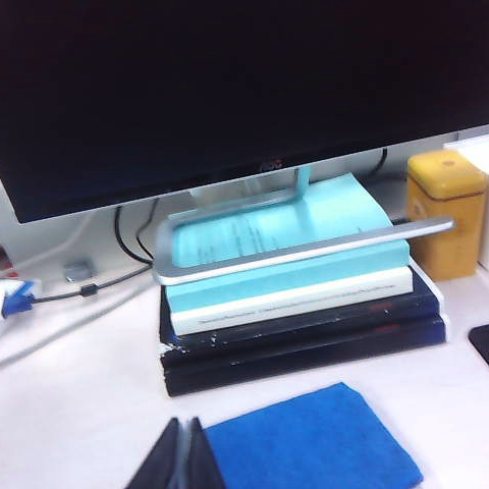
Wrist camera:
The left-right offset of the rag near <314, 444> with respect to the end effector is 7.9 centimeters right.
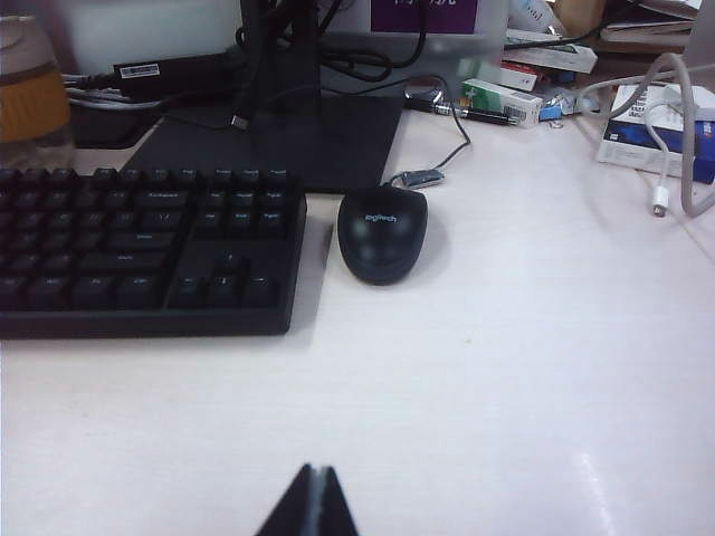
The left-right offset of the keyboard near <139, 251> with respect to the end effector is 12.8 centimeters left.
